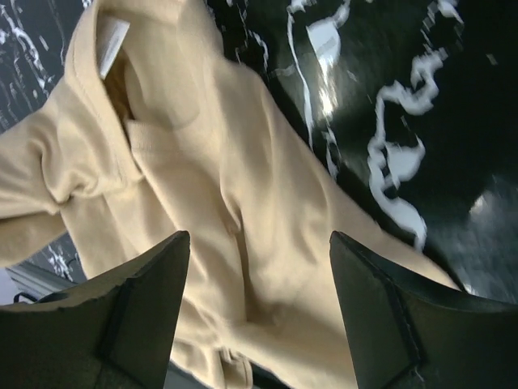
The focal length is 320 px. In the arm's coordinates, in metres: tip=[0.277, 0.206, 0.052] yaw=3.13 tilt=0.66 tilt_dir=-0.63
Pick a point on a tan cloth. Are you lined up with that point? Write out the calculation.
Tan cloth: at (209, 162)
Where the gripper would land if it went straight down: (289, 210)
Gap right in the picture: about -0.058 m
Gap up in the picture: about 0.014 m
Picture right, in the arm's axes = (cos(yaw), sin(yaw)) = (cos(3.13), sin(3.13)) = (-1.000, 0.012)
Picture up, in the arm's axes = (-sin(yaw), cos(yaw)) = (-0.012, -1.000)
Move = gap right * picture right + gap up * picture up = -0.058 * (-1.000, 0.012) + 0.014 * (-0.012, -1.000) = (0.058, -0.015) m
Goal = tip + move = (0.277, 0.206) + (0.058, -0.015) = (0.335, 0.191) m
Length of the move = sqrt(0.058^2 + (-0.015)^2) = 0.060 m
Lined up (within 0.02 m)? 0.060 >= 0.02, so no
